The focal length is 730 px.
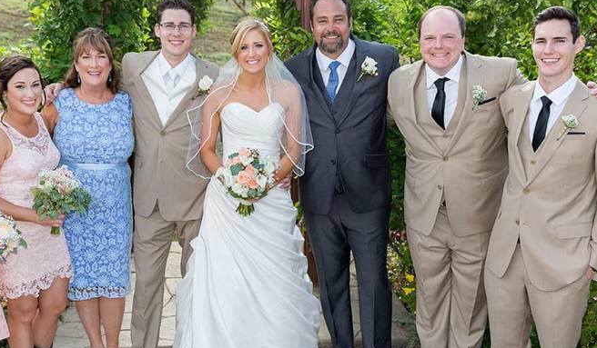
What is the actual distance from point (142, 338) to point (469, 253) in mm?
2067

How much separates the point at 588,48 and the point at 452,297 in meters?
2.33

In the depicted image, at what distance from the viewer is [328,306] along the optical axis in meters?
4.72

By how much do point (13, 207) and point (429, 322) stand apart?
8.46 ft

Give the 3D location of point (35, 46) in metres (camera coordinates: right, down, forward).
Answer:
(-2.15, -1.04, 5.89)

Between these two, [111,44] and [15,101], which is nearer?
[15,101]

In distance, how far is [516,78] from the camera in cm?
424

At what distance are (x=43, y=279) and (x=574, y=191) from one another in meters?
2.93

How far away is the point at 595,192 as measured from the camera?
3779 millimetres

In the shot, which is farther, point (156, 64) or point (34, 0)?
point (34, 0)

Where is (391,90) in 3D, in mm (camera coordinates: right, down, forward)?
(550, -496, 4372)

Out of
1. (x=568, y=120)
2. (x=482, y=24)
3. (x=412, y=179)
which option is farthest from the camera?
(x=482, y=24)

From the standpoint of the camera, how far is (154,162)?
14.5 feet

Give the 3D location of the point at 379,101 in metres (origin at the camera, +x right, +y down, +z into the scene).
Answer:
(0.49, -0.44, 4.44)

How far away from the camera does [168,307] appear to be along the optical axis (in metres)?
5.83

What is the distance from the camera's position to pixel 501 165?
4.31 metres

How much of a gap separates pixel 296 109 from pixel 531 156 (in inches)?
53.5

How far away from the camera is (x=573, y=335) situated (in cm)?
390

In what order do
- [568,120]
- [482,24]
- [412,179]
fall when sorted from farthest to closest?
[482,24] → [412,179] → [568,120]

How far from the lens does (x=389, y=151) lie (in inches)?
208

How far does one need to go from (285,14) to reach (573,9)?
2193mm

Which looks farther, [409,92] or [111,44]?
[111,44]

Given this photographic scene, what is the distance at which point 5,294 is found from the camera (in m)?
4.11
